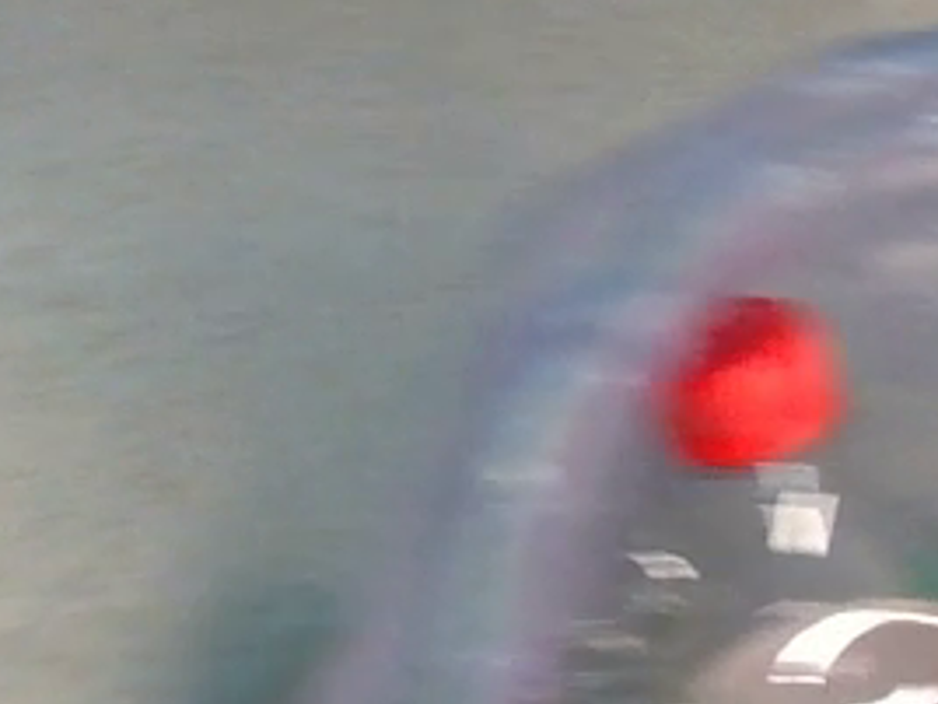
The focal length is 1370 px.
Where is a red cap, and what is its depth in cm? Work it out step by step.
Location: (757, 394)
Endpoints: (754, 299), (754, 464)
Size in the image = 464 − 299 = 165 px
Real size ≈ 2.8 cm
Depth = focal length × real size ÷ size in the image = 1370 × 2.8 ÷ 165 = 23.2 cm
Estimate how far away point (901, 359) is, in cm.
27.3
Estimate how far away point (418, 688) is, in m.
0.152
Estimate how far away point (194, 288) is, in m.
0.480
